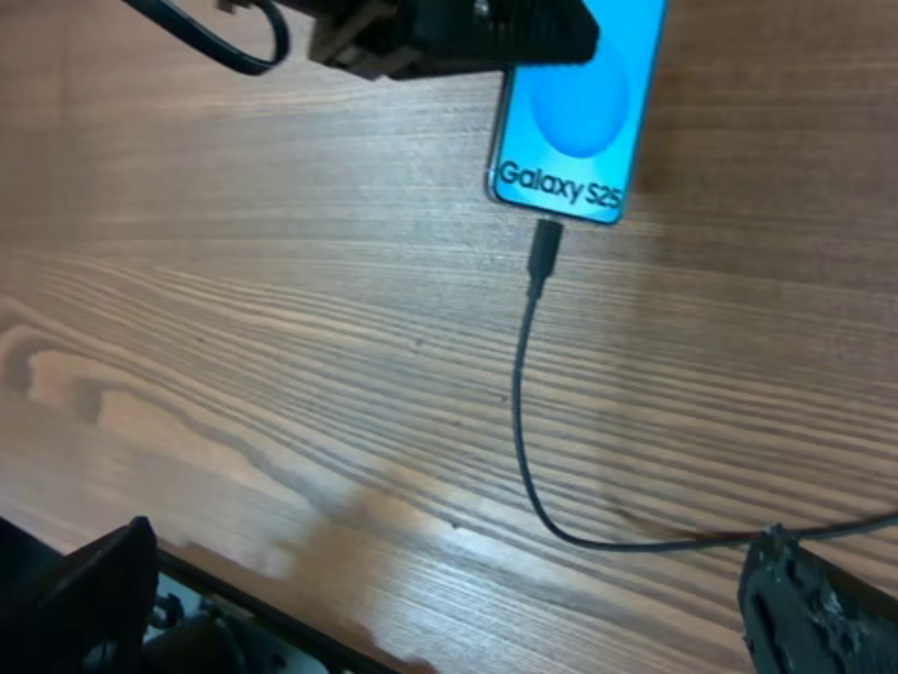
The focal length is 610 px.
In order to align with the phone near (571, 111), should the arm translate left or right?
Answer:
Right
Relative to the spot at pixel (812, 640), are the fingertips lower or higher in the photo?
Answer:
Higher
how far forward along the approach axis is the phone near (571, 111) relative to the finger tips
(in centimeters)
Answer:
About 19.2cm
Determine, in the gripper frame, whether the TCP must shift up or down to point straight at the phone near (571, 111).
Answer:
Up
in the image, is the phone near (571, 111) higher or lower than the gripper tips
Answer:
Higher
